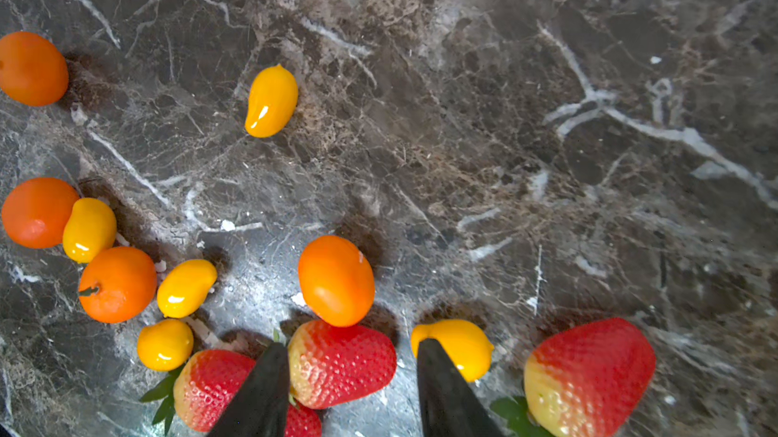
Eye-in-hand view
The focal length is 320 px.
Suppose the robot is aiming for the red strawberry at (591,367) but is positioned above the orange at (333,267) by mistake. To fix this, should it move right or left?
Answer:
Right
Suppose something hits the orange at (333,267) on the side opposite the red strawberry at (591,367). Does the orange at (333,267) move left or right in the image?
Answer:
Right
